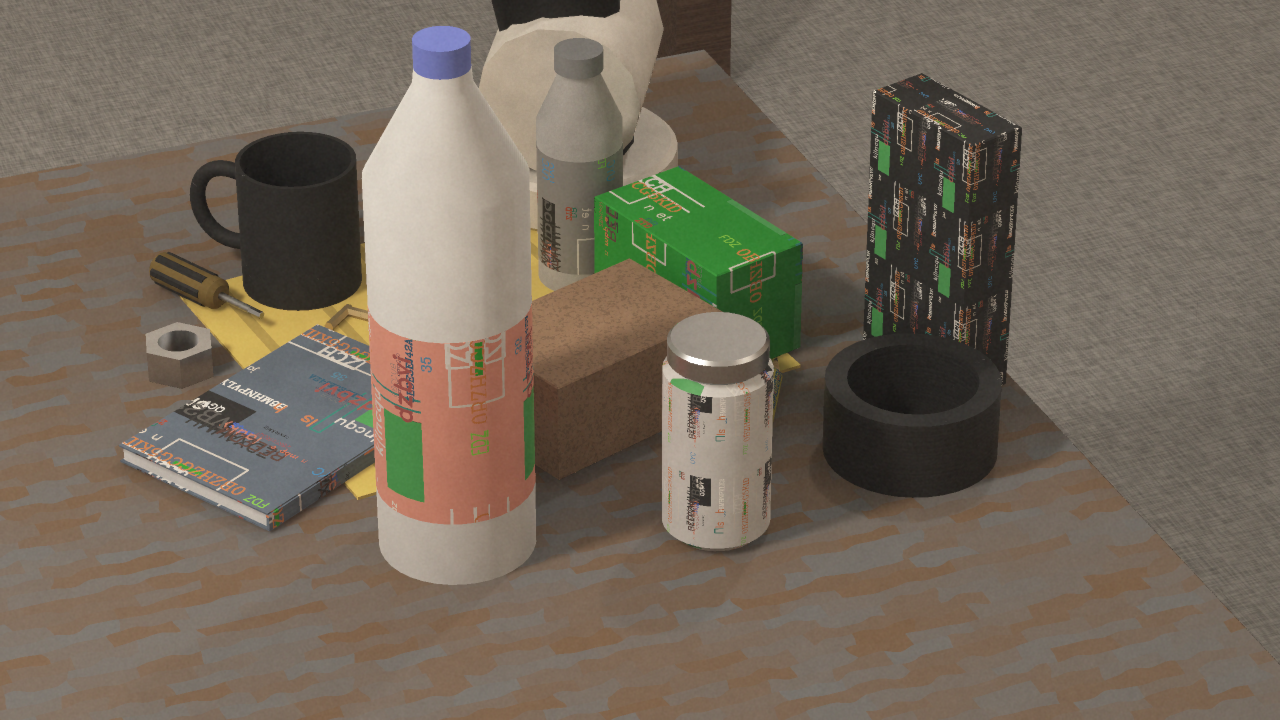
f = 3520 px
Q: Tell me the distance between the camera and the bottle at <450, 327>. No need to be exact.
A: 1.8 m
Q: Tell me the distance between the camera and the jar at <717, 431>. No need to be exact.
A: 1.9 m
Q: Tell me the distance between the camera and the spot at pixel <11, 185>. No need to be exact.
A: 2.3 m
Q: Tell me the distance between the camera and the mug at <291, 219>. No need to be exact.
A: 2.1 m
